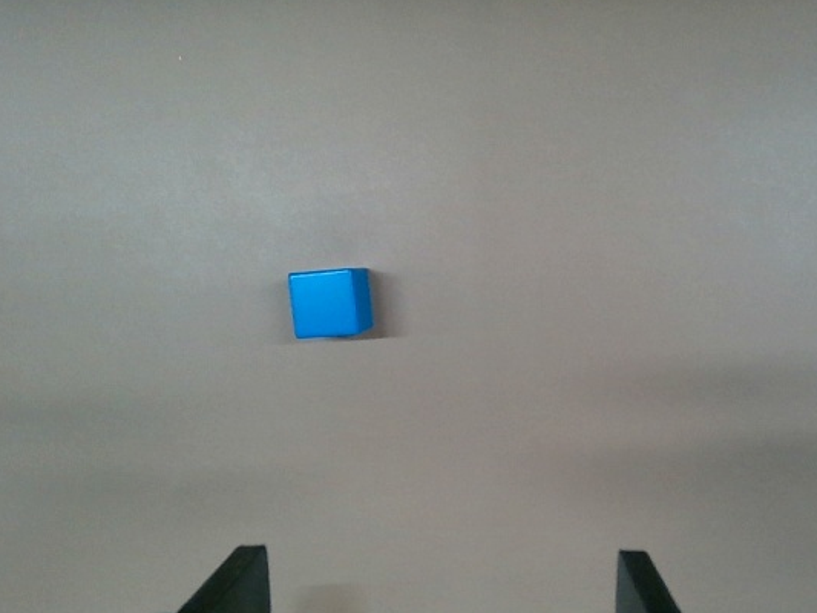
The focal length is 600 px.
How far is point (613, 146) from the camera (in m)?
0.467
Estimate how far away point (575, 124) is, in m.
0.465
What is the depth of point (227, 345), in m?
0.501
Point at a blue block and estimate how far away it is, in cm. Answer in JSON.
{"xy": [328, 299], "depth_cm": 44.5}
